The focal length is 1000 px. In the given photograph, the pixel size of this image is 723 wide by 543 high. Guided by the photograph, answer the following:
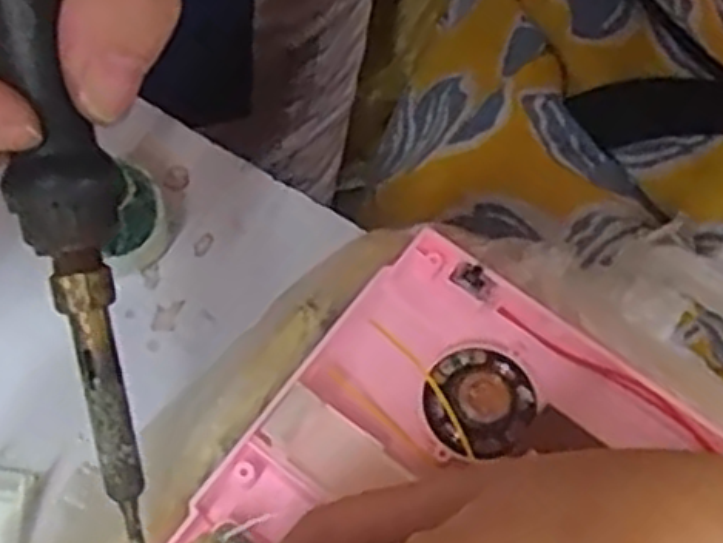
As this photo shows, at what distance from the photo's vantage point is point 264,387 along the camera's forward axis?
9.56 inches

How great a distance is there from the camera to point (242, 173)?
0.317 meters

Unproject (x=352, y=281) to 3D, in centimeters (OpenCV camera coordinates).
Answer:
(-0.3, 0.3, 26.0)

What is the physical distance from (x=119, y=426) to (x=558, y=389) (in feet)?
0.387

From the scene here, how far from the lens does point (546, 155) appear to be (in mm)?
398

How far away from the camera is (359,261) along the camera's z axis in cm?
26.8

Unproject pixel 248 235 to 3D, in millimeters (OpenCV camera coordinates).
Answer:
(-35, -11, 308)

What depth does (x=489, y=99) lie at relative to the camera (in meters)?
0.409

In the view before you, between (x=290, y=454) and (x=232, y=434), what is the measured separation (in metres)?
0.015

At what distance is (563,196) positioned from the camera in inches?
15.35

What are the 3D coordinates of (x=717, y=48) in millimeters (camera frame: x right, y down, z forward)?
(119, -75, 350)

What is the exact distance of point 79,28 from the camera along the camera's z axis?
18.6cm

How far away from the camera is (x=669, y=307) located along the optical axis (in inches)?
10.89

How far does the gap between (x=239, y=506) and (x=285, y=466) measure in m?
0.019

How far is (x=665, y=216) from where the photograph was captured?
0.387m
